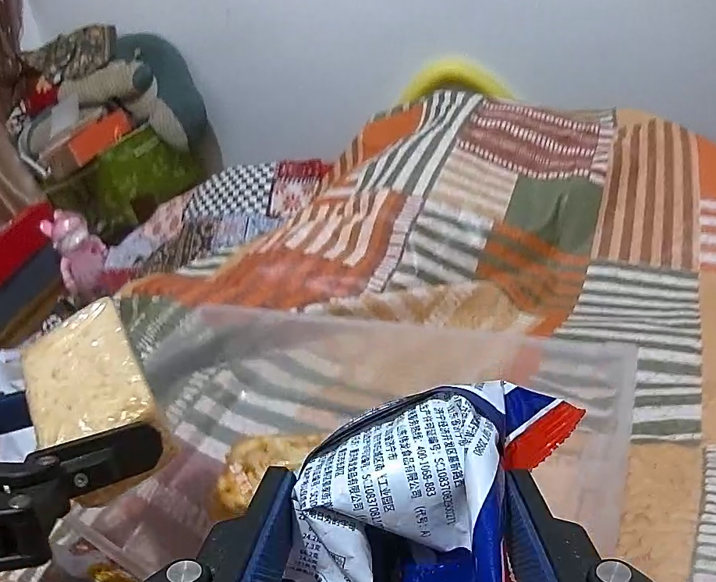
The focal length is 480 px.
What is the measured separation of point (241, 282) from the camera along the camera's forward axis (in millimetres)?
482

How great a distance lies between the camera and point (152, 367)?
0.329 metres

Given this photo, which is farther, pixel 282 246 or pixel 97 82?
pixel 97 82

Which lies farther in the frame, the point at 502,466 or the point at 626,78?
the point at 626,78

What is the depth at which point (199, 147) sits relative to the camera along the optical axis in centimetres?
172.1

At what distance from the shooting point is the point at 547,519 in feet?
0.278

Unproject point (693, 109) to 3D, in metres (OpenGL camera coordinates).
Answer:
(0.989, 0.600, -1.134)

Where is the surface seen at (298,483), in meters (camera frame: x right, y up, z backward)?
(-0.015, -0.045, -0.108)

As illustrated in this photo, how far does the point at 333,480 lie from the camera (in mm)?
104

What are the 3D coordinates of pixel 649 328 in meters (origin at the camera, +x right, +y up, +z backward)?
(0.239, -0.024, -0.345)

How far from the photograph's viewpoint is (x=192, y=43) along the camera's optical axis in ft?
4.972

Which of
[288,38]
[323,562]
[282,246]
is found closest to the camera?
[323,562]

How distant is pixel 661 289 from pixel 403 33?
1.217 meters

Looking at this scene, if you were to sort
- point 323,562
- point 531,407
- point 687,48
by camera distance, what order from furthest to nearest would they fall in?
1. point 687,48
2. point 531,407
3. point 323,562

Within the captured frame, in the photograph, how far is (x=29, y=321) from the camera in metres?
0.964

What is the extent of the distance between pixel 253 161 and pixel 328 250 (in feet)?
4.515

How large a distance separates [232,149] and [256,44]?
0.429 metres

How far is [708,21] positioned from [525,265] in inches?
47.93

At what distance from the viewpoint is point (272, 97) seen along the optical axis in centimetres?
157.8

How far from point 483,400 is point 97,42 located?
6.649 ft

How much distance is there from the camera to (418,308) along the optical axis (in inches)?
15.90

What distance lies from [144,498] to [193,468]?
4.1 centimetres

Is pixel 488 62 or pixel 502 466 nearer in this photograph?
pixel 502 466
